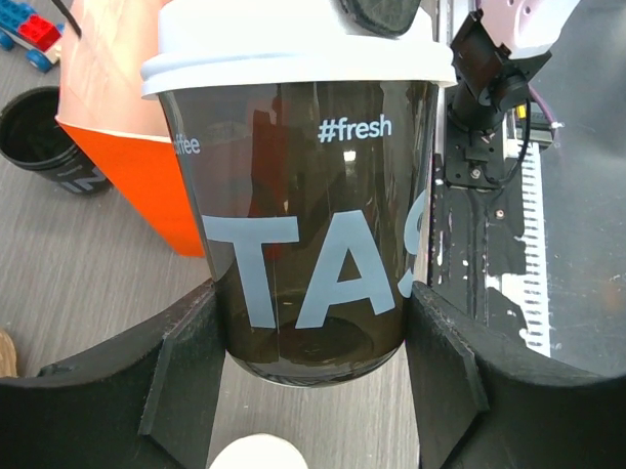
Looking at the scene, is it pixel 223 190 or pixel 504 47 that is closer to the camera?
pixel 223 190

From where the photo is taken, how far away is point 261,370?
12.6 centimetres

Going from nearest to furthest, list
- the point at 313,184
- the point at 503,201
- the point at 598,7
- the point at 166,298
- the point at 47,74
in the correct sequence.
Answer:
the point at 313,184 < the point at 166,298 < the point at 503,201 < the point at 47,74 < the point at 598,7

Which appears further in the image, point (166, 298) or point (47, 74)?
point (47, 74)

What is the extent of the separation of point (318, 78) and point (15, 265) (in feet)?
1.715

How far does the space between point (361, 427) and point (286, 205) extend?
1.295 ft

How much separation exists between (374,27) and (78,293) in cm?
48.4

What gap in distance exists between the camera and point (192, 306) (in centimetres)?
11.3

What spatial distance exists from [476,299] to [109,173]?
0.380 m

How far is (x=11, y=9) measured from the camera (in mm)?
547

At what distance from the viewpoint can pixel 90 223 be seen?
505mm

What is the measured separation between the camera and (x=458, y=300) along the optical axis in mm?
479

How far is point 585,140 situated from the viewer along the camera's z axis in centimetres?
54.3

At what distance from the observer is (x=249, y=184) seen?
0.328 ft

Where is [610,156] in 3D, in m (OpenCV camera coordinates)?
(0.368, -0.097, 0.536)

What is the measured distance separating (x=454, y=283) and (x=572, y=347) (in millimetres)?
138

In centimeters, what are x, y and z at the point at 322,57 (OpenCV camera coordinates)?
(0.2, -3.4, 8.6)

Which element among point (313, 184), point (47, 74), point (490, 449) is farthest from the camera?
point (47, 74)

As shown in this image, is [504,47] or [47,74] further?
[47,74]

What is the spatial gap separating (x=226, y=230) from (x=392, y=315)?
0.168 ft

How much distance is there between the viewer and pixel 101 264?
490 mm

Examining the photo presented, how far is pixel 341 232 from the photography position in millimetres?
104

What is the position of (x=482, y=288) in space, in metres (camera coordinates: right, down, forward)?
(0.186, 0.059, 0.482)
